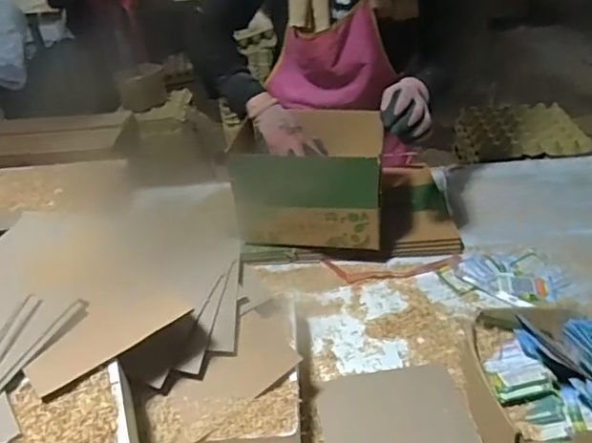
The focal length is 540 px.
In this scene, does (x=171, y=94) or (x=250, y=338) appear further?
(x=171, y=94)

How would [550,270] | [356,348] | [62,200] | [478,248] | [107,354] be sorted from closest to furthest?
[107,354], [356,348], [550,270], [478,248], [62,200]

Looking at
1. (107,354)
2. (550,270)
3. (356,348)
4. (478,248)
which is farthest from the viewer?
(478,248)

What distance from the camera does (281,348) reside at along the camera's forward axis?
28.42 inches

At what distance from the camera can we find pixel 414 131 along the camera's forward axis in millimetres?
855

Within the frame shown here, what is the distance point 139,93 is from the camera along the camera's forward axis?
7.075 feet

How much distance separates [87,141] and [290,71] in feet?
4.03

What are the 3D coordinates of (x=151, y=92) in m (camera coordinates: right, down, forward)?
(-0.578, -0.517, 2.176)

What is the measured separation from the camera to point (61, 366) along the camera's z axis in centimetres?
58.8

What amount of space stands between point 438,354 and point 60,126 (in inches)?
69.26

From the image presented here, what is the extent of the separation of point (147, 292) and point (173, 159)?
1.53 meters

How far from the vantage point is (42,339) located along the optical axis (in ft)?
2.02

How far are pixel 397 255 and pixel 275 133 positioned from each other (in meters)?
0.32

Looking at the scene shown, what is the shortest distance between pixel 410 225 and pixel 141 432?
618mm

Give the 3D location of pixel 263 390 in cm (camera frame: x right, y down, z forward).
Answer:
(-4.1, 20.9, 67.7)

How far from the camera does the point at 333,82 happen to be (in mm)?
1080

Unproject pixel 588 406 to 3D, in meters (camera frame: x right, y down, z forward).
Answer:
(0.307, 0.194, 0.572)

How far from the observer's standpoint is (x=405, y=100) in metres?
0.86

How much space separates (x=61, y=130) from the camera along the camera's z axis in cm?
206.1

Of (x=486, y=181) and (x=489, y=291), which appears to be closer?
(x=489, y=291)

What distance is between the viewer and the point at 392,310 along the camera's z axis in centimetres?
89.3

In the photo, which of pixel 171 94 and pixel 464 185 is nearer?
pixel 464 185

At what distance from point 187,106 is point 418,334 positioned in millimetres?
1671
